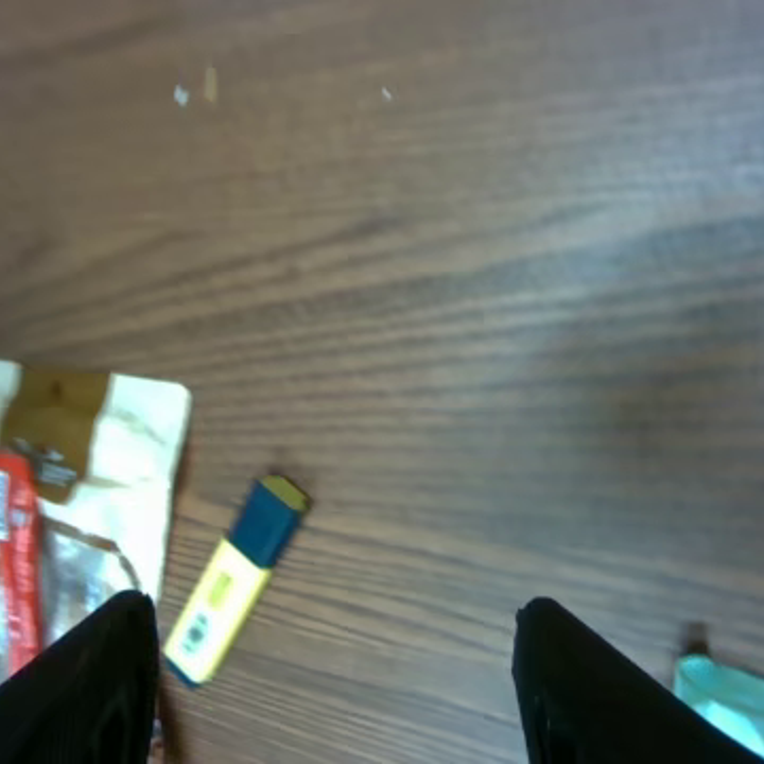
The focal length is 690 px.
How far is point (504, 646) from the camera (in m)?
0.26
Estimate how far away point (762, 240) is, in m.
0.21
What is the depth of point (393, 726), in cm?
28.8
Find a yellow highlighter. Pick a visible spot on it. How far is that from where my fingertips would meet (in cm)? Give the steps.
Where the fingertips would meet: pixel (340, 632), depth ≈ 9.5 cm
Yellow highlighter: pixel (232, 582), depth ≈ 29.7 cm
Ahead = object depth - fingertip depth = 29.7 - 9.5 = 20.2 cm
Right of the fingertips ≈ -4.7 cm
Down from the fingertips ≈ 5.3 cm
Straight-line distance = √(ahead² + right² + down²) = √(20.2² + (-4.7)² + 5.3²) = 21.4 cm
